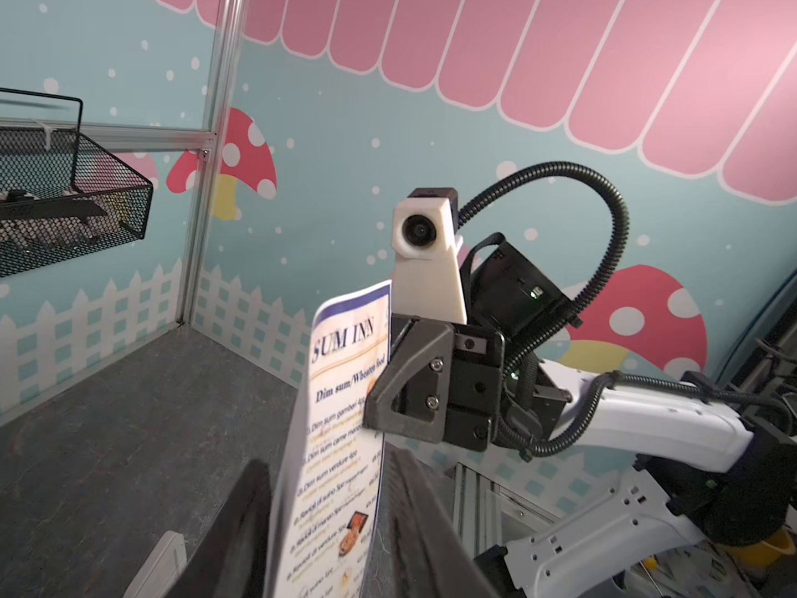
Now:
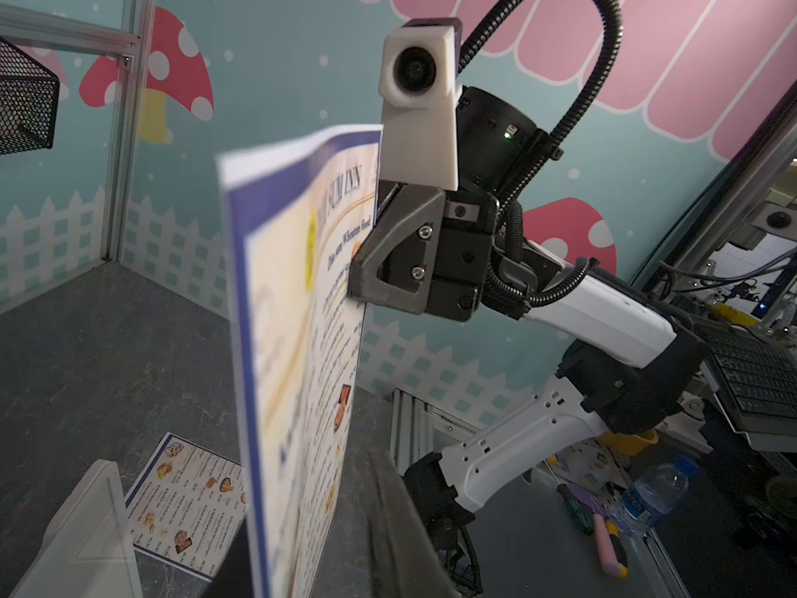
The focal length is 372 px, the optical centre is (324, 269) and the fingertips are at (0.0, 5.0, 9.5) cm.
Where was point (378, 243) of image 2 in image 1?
[391, 379]
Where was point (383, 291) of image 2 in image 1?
[399, 422]
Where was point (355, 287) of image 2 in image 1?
[370, 420]
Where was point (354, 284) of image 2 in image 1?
[369, 417]
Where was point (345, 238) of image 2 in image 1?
[358, 376]
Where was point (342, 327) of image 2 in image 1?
[354, 454]
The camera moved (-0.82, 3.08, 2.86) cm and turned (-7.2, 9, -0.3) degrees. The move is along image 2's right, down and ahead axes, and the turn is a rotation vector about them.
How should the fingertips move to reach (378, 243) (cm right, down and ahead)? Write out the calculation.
Same point in image 1: (391, 379)
Lens distortion: small, but non-square pixels can throw off triangulation
Depth by eye ≈ 16.1 cm
Right of the camera = (x - centre x) · depth / focal length = (378 - 324) · 16.1 / 372 = 2.3 cm
Down from the camera = (y - centre y) · depth / focal length = (243 - 269) · 16.1 / 372 = -1.1 cm
Offset = (right, down, depth) - fingertips = (2.3, -1.1, 16.1) - (0.0, 5.0, 9.5) = (2.3, -6.1, 6.6) cm
Would the fingertips close on that exact spot? no
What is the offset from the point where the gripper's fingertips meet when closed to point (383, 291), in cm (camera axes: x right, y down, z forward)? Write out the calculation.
Same point in image 1: (399, 422)
Lens distortion: small, but non-square pixels can throw off triangulation
Depth by eye ≈ 17.3 cm
Right of the camera = (x - centre x) · depth / focal length = (383 - 324) · 17.3 / 372 = 2.7 cm
Down from the camera = (y - centre y) · depth / focal length = (291 - 269) · 17.3 / 372 = 1.0 cm
Offset = (right, down, depth) - fingertips = (2.7, 1.0, 17.3) - (0.0, 5.0, 9.5) = (2.7, -4.0, 7.8) cm
Would the fingertips close on that exact spot? no
